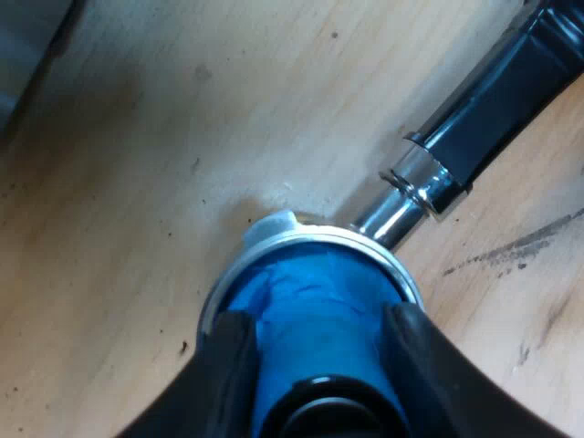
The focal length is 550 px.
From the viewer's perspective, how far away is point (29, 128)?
0.158 m

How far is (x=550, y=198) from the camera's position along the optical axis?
0.619 feet

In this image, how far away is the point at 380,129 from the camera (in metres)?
0.176

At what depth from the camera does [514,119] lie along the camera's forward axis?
0.160 meters

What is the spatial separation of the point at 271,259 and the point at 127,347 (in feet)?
0.204

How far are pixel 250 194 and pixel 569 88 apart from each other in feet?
0.369

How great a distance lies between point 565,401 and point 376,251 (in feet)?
0.361

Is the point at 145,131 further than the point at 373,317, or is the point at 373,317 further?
the point at 145,131

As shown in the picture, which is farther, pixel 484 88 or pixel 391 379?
pixel 484 88

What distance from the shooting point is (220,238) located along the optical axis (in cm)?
17.0

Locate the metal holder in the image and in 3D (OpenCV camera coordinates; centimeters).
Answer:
(274,233), at (-0.6, 0.0, 13.9)

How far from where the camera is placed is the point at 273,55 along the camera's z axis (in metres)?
0.168

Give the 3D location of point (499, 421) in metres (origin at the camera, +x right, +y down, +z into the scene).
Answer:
(0.027, 0.026, 0.076)

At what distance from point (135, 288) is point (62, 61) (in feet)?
0.224

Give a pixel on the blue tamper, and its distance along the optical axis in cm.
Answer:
(310, 301), 12.0 cm

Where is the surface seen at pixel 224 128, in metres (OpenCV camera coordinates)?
(-0.023, -0.032, 0.168)

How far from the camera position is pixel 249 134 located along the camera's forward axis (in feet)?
0.555

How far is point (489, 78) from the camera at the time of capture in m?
0.162
